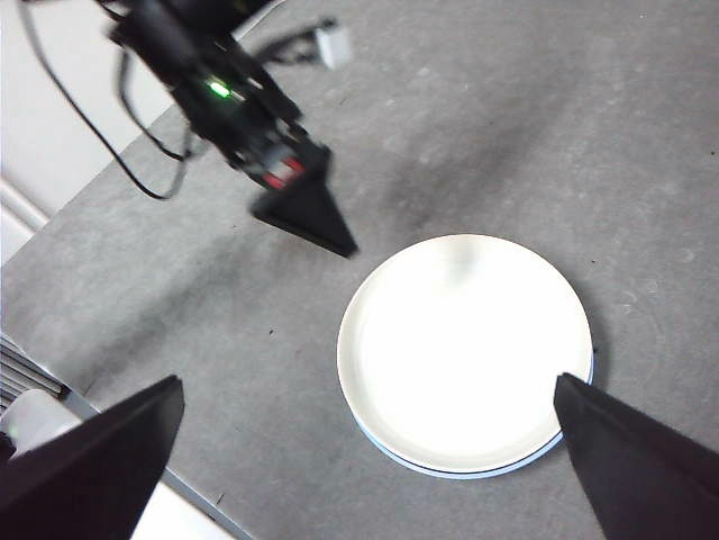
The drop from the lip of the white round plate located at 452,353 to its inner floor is 2.0cm.
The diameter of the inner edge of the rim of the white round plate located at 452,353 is 20.0cm.
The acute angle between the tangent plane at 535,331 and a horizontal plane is 4°.
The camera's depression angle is 50°.
